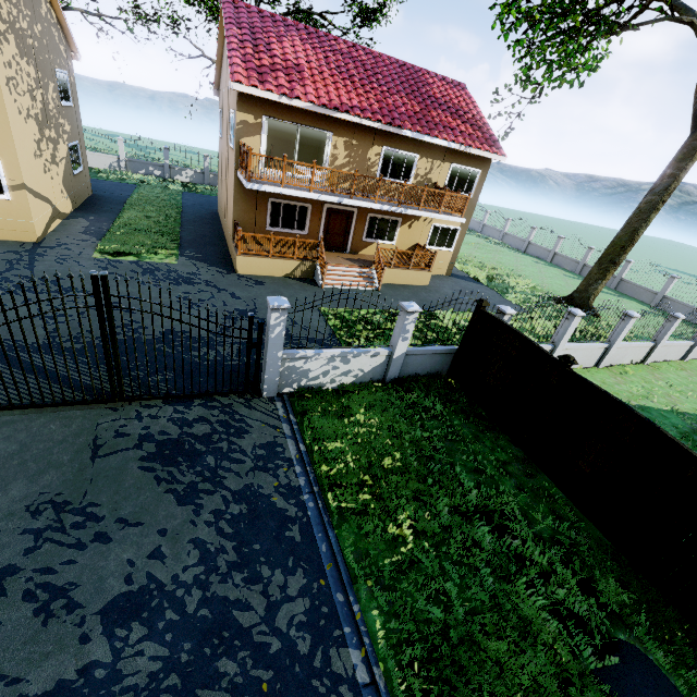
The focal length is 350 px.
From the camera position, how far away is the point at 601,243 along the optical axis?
59.1m

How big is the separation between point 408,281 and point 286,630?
16056mm

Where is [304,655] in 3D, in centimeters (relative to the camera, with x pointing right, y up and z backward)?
(-56, -391, -445)

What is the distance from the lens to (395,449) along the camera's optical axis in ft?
25.3

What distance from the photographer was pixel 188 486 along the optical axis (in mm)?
6102

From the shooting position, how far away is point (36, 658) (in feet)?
12.9

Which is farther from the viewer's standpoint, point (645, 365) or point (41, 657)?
point (645, 365)

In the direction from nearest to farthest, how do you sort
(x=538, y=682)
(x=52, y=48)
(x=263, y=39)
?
1. (x=538, y=682)
2. (x=263, y=39)
3. (x=52, y=48)

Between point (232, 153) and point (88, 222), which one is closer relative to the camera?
point (232, 153)

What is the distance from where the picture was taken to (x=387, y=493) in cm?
665

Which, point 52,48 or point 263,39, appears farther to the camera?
point 52,48

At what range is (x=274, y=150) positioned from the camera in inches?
797

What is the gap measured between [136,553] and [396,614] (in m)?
3.87

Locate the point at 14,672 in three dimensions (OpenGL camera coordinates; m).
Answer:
(-3.65, -3.54, -3.81)

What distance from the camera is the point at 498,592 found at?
5.48 meters

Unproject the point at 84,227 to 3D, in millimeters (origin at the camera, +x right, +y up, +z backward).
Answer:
(-12137, 5580, -16016)

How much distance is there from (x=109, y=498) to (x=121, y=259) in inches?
444

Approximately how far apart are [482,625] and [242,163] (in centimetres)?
1547

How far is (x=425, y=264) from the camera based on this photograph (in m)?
18.9

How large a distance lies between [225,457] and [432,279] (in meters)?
16.5

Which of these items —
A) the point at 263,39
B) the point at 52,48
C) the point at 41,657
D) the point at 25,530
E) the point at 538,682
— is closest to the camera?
the point at 41,657

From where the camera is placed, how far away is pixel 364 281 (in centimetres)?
1650

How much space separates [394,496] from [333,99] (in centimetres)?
1513
